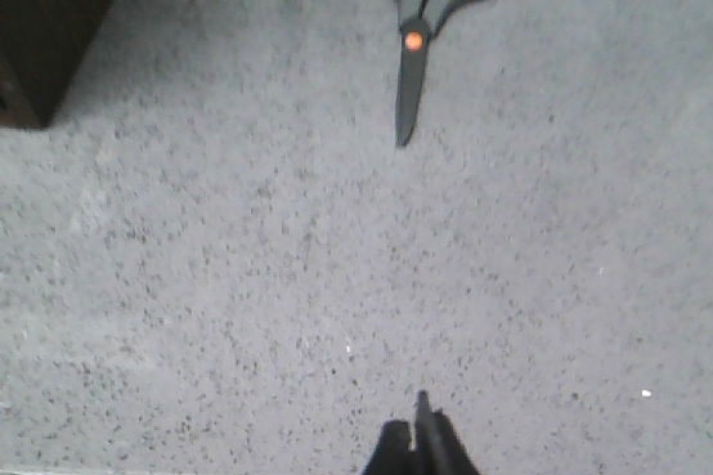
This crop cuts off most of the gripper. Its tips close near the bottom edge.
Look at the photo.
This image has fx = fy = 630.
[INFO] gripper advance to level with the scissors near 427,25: 0.324 m
